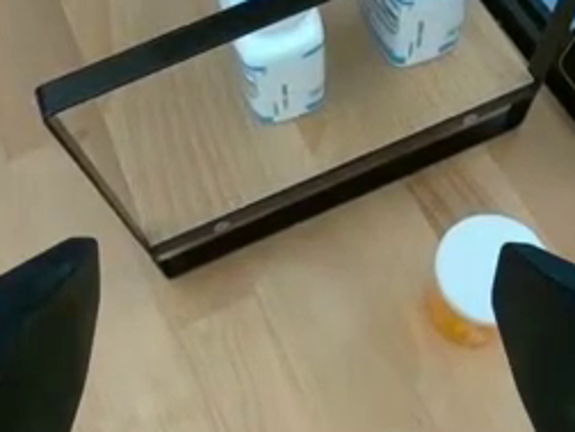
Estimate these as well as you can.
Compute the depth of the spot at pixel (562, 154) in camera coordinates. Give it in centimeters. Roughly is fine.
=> 39
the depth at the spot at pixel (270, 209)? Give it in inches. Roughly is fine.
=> 14
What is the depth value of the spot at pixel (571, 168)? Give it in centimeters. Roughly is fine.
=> 39
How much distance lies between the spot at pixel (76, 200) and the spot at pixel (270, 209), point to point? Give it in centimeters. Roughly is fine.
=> 12
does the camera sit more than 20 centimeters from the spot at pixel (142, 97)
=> yep
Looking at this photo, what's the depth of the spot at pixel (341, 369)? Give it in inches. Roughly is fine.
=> 14
